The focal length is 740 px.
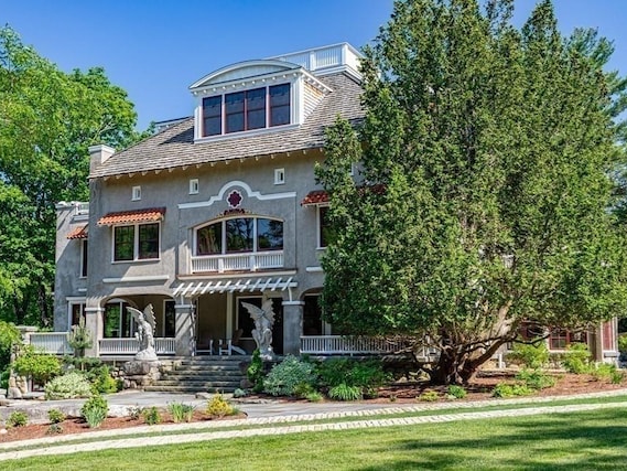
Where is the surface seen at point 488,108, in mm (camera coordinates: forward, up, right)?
(18597, 3178, 4393)

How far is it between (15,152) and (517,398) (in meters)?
11.2

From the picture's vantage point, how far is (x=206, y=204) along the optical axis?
1013 inches

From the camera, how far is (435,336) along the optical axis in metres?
18.1

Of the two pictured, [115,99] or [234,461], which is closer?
[234,461]

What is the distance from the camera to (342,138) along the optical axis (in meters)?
19.5

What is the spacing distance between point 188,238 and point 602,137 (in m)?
13.8

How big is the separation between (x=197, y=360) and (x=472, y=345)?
391 inches

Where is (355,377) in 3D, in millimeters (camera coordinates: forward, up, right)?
(18857, -3622, 1066)

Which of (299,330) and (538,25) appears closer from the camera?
(538,25)

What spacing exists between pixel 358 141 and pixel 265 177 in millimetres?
6036

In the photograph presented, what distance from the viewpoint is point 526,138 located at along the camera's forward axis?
18.0m

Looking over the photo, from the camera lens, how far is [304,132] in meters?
24.5

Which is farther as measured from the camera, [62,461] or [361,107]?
[361,107]

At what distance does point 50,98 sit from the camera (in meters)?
13.3

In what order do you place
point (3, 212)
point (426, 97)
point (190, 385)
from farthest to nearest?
point (3, 212), point (190, 385), point (426, 97)

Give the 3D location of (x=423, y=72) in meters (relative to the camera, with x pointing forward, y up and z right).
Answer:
(19.10, 4.20, 2.84)

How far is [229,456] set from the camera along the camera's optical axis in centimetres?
990

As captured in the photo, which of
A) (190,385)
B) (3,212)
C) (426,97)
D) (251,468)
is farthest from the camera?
(3,212)

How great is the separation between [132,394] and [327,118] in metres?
10.8

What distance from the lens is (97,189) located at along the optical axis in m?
27.7

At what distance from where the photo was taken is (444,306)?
54.8 ft

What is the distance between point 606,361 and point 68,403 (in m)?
17.0
